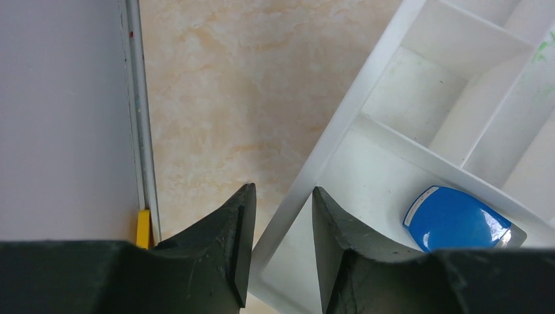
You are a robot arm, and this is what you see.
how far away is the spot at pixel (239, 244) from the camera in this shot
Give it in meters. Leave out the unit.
0.091
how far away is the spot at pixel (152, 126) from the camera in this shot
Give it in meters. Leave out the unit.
0.423
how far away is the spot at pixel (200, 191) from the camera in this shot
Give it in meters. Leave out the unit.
0.413
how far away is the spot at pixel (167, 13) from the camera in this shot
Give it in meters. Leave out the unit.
0.421
